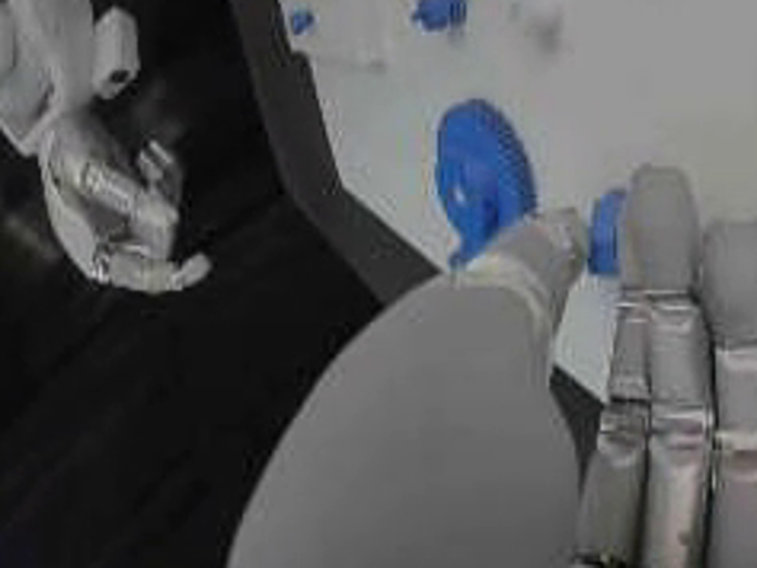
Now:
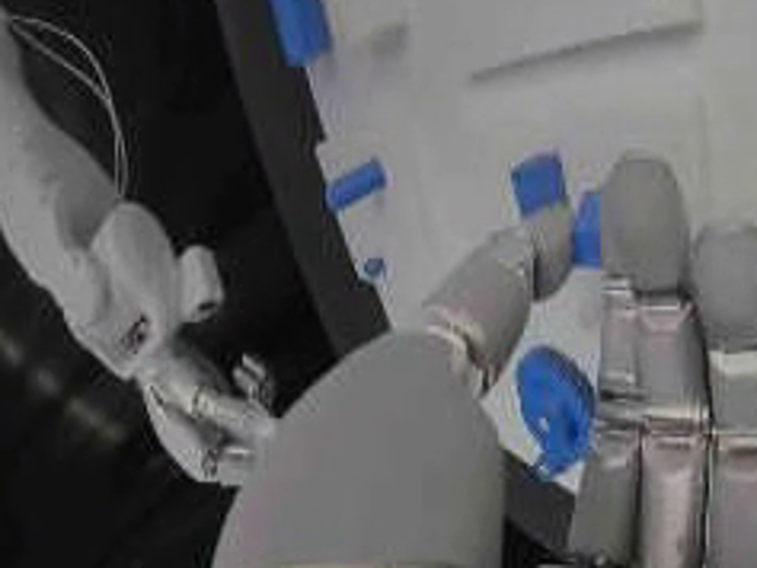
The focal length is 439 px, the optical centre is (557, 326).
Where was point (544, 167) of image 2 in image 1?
out of view
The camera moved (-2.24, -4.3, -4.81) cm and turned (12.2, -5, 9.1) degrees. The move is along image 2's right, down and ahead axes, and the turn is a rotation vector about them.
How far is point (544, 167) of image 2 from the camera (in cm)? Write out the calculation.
Same point in image 1: out of view, so can't triangulate
Estimated depth ≈ 15.8 cm
